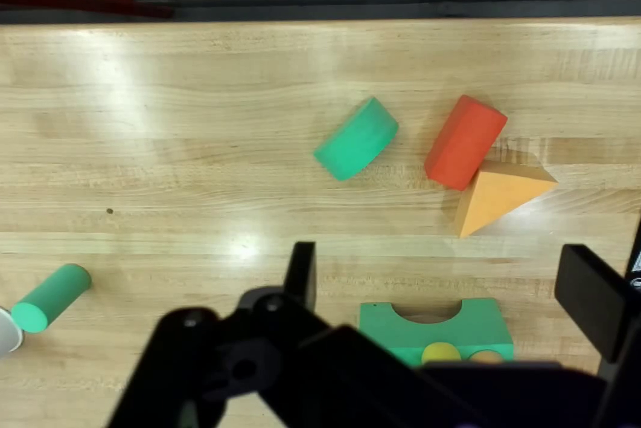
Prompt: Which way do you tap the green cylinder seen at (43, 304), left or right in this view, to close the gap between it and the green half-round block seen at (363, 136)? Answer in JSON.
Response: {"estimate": "right"}

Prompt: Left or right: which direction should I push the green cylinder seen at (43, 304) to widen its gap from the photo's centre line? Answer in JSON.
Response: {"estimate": "left"}

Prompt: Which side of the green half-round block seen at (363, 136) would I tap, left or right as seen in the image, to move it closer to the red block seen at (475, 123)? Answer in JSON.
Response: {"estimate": "left"}

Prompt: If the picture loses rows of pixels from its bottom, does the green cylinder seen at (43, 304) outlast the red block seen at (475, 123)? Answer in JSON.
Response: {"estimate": "no"}

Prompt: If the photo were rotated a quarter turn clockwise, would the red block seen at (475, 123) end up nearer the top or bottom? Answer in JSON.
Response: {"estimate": "bottom"}

